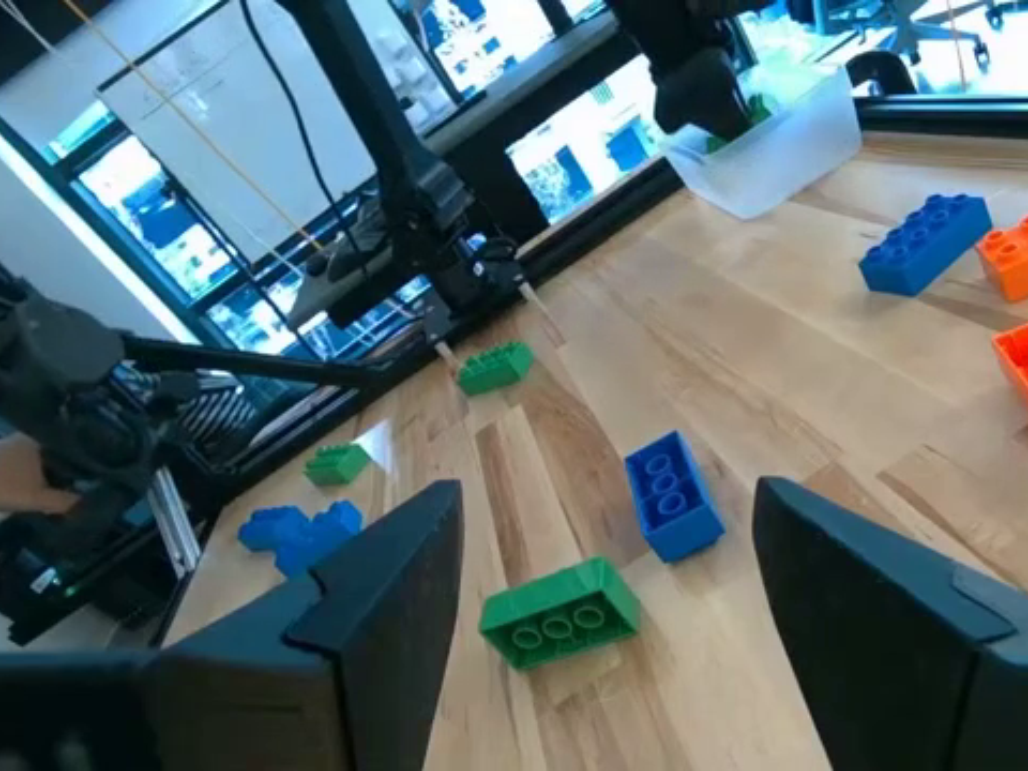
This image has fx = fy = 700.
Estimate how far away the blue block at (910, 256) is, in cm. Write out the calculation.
Physical span ≈ 7.3 cm
Opposite edges: (872, 290), (978, 197)
Span in the image = √((978 − 872)² + (290 − 197)²) = 141 px
Depth = focal length × physical span / span in the image = 700 × 7.3 / 141 = 36.2 cm
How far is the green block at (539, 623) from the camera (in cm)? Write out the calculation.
Physical span ≈ 6.7 cm
Opposite edges: (489, 642), (628, 590)
Span in the image = √((628 − 489)² + (642 − 590)²) = 148 px
Depth = focal length × physical span / span in the image = 700 × 6.7 / 148 = 31.7 cm
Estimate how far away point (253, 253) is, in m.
3.318
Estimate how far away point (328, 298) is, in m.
0.683
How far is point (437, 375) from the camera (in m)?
0.709
